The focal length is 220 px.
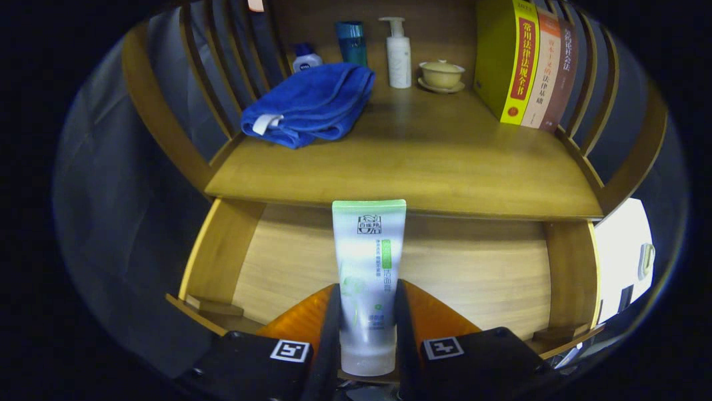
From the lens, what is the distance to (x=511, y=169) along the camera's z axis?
22.0 cm

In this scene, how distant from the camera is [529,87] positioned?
8.77 inches

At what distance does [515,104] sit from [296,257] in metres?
0.48

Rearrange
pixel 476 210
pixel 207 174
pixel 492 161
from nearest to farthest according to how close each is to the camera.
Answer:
pixel 476 210
pixel 492 161
pixel 207 174

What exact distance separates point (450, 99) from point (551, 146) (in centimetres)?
22.2

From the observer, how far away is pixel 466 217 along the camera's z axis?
7.69 inches

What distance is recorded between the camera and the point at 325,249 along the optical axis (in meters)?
0.34

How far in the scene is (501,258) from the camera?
0.930 ft

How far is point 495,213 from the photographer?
0.18m

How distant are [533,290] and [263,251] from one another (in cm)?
48.0

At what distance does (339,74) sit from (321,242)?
0.983ft

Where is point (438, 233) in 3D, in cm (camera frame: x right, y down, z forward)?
(13.1, 6.2, 32.9)

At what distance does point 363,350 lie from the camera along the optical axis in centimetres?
10.9

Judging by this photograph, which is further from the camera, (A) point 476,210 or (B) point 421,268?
(B) point 421,268

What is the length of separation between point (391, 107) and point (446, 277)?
33.7cm

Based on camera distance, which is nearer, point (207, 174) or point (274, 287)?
point (207, 174)

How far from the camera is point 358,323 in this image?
11.3cm

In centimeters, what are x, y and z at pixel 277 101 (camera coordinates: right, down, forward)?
(-11.3, -16.1, 26.6)

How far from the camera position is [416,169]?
0.24 metres

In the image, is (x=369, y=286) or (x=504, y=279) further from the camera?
(x=504, y=279)

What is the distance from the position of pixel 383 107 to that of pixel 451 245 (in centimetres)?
29.4

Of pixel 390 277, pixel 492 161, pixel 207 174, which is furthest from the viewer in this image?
pixel 207 174

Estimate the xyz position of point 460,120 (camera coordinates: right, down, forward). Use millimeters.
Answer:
(167, -150, 303)
